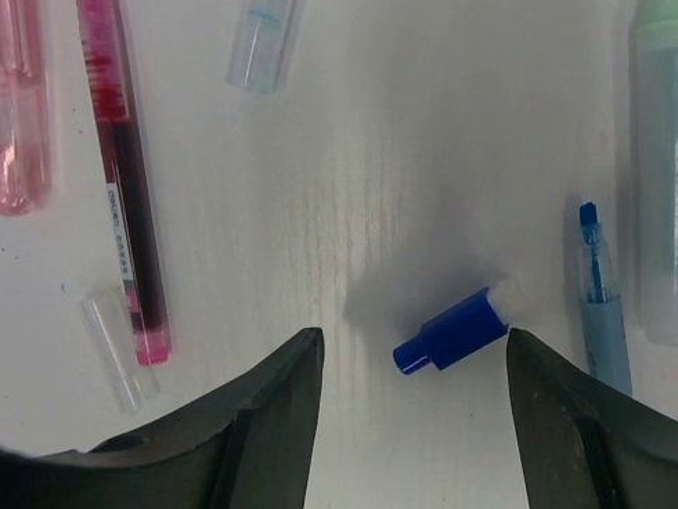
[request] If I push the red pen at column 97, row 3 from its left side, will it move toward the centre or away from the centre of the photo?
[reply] toward the centre
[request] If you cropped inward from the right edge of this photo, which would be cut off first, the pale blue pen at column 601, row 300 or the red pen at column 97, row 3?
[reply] the pale blue pen
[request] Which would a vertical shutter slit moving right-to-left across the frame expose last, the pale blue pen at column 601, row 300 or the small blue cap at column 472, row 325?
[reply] the small blue cap
